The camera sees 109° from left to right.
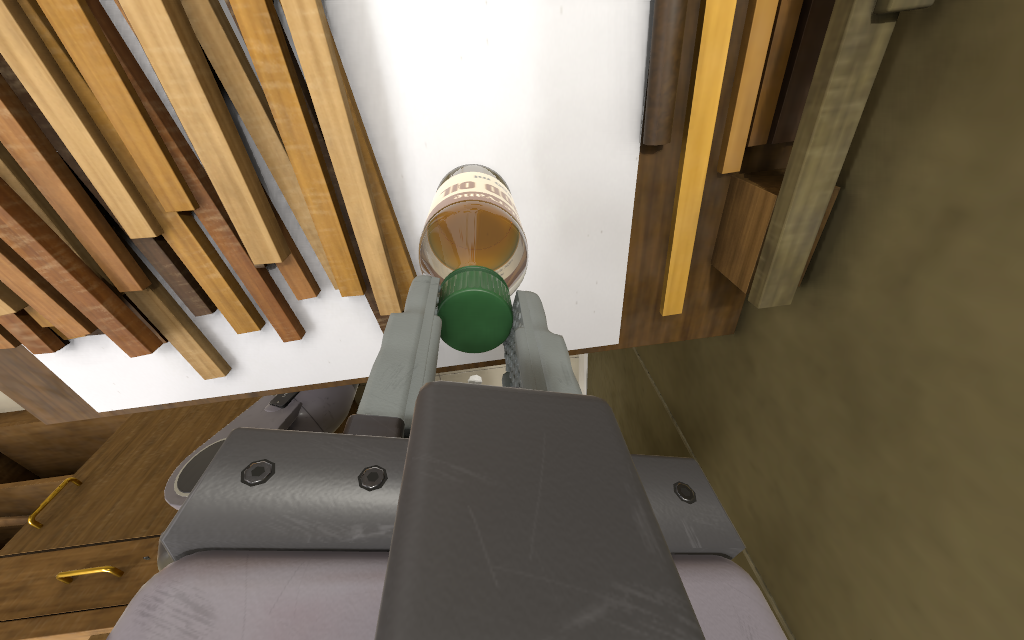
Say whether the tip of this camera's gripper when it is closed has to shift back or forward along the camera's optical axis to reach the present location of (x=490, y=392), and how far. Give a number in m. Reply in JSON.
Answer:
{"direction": "back", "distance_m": 0.102}

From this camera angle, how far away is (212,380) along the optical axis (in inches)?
16.64

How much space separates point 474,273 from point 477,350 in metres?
0.032

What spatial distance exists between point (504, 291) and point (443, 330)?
0.029 meters

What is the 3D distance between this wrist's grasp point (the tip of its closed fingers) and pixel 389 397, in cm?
7.3

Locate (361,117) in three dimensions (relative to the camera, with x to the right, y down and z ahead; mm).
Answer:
(-117, -157, 283)

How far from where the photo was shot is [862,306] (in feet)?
0.922

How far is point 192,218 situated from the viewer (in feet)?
1.031

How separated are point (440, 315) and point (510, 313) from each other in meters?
0.028

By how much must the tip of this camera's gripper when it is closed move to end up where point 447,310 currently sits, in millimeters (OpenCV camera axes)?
(-9, 0, -15)

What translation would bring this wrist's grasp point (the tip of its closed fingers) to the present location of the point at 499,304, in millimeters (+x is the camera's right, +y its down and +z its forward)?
(12, -2, -14)

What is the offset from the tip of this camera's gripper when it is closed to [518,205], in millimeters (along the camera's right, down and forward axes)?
(22, -101, 175)

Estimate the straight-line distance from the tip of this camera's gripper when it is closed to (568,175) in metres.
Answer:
0.215

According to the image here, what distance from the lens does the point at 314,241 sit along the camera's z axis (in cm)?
32.4

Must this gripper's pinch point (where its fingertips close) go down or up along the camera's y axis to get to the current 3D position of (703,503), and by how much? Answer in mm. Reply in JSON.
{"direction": "down", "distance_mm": 41}

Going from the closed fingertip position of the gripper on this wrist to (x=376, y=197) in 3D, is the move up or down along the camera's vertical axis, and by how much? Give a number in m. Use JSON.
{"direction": "up", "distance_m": 0.099}

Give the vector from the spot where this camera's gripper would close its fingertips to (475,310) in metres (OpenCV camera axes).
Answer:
(0.002, 0.000, -0.014)

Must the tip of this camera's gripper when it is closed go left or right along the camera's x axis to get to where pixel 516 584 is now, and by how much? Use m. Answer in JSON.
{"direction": "right", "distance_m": 0.017}

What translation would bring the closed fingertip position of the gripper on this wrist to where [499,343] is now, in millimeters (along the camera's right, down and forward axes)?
(11, 14, -4)

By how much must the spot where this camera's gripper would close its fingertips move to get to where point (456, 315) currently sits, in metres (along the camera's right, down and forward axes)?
(-0.005, 0.002, -0.013)
